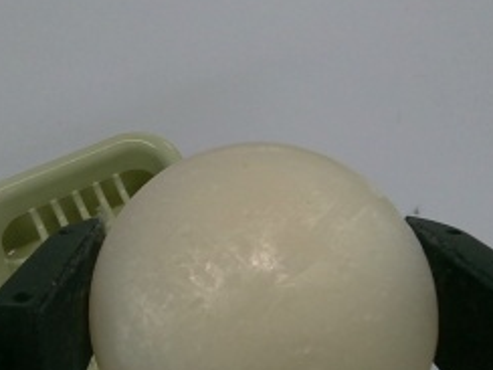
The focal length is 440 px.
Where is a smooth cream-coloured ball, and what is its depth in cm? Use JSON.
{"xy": [263, 314], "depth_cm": 6.8}
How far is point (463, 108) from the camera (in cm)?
22.6
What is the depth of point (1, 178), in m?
0.20
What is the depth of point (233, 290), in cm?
7.0
